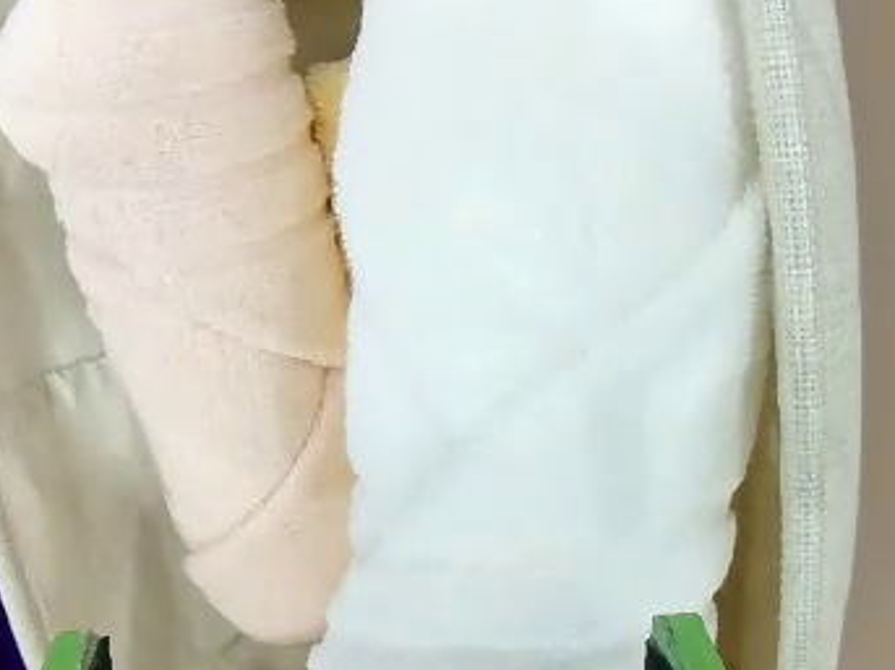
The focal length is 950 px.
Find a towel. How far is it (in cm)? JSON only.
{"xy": [551, 202], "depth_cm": 14.1}
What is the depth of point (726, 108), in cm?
13.4
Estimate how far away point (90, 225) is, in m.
0.211
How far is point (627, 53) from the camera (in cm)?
13.2
